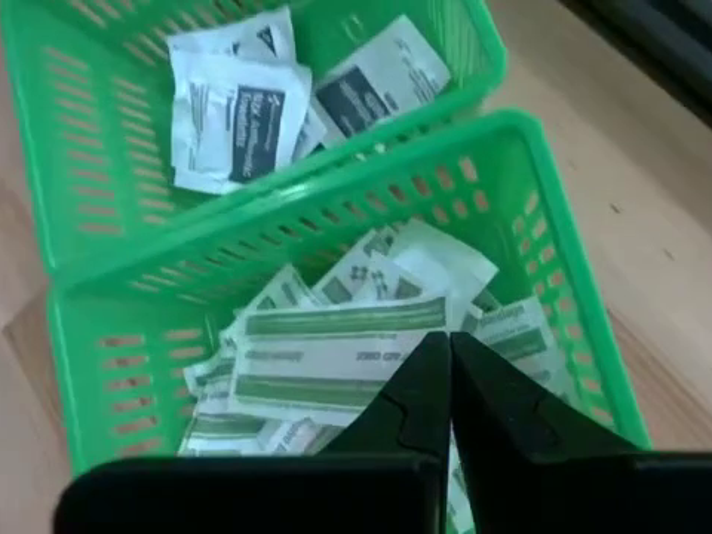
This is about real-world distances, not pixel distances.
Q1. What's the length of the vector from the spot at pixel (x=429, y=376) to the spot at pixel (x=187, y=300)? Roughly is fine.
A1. 5 inches

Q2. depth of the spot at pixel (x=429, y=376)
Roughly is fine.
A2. 3 inches

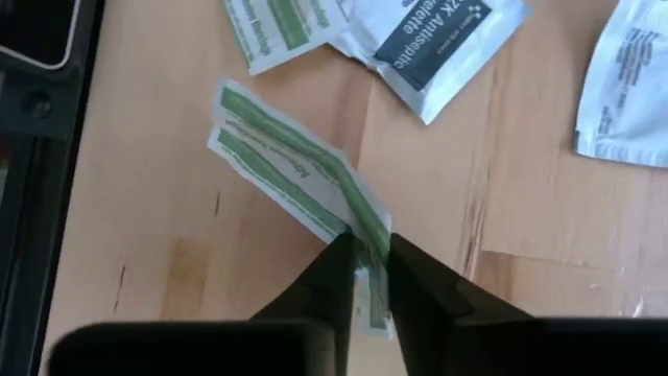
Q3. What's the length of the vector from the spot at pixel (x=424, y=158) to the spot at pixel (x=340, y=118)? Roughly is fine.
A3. 1 inch

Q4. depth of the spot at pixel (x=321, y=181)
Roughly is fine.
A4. 4 inches

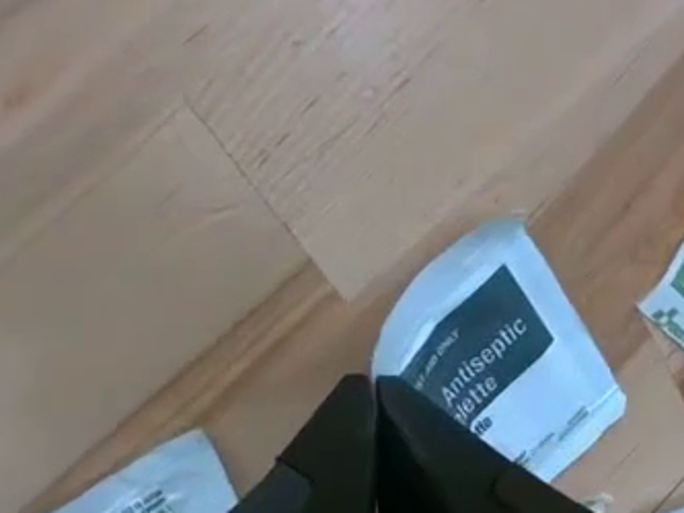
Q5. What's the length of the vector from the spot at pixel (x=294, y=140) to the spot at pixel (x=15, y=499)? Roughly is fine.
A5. 3 inches

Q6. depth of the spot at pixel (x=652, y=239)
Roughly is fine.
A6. 5 inches

